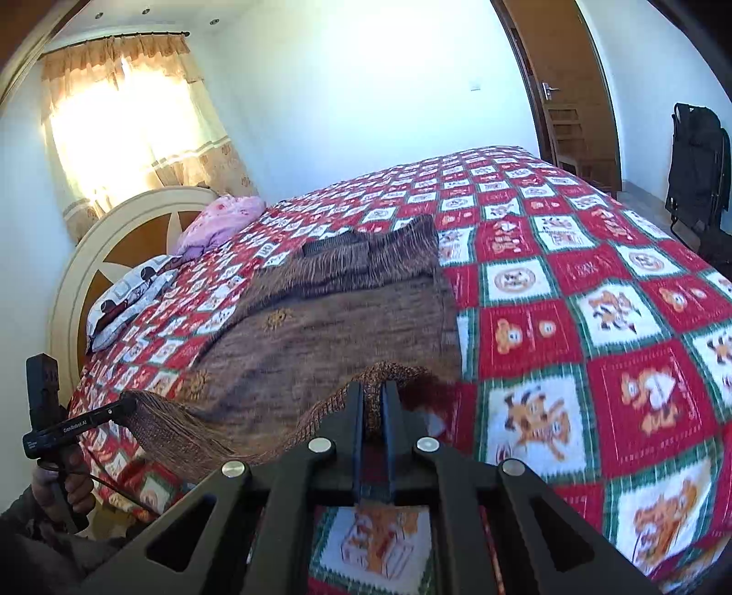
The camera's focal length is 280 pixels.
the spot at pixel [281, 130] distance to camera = 2.12 metres
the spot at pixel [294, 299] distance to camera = 0.44 metres
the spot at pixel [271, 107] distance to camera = 1.98 metres
